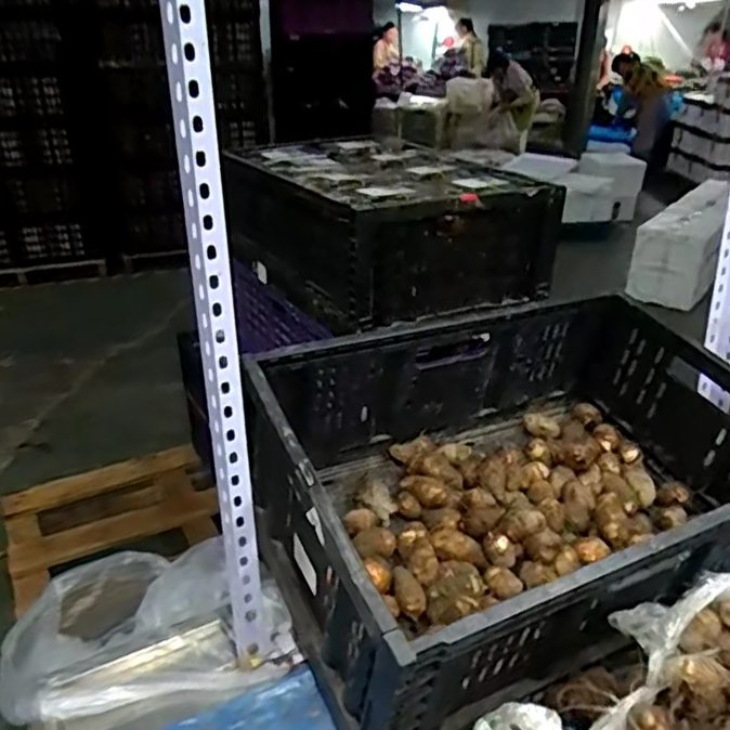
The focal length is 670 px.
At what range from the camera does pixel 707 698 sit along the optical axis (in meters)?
0.496

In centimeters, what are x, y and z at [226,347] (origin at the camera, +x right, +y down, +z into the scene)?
(-12.2, -1.6, 59.4)

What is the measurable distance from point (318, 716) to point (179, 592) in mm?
396

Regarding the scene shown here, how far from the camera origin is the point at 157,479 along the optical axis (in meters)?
2.437

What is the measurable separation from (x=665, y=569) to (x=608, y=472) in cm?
29.5

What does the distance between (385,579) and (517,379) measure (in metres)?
0.389

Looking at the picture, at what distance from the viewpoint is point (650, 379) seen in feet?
3.169

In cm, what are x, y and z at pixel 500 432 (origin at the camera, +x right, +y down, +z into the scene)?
(21.2, 10.6, 104.6)

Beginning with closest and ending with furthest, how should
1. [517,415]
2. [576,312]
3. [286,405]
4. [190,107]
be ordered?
[190,107] < [286,405] < [576,312] < [517,415]

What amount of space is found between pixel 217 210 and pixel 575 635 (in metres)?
0.524

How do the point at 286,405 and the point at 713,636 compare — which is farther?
the point at 286,405

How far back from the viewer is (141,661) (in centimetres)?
74.5

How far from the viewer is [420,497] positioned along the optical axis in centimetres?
86.3

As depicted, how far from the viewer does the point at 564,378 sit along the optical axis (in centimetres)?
105.3

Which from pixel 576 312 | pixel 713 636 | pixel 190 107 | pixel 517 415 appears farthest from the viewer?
pixel 517 415

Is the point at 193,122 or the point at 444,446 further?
the point at 444,446

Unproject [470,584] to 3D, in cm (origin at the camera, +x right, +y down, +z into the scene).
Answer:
(12.3, 25.5, 77.9)

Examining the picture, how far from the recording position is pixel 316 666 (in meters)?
0.696

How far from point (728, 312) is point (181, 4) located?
800 mm

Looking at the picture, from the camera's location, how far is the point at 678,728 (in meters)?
0.508

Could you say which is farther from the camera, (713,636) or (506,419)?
(506,419)

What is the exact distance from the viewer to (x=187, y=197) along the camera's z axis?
50.6 centimetres

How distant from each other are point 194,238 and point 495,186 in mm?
656
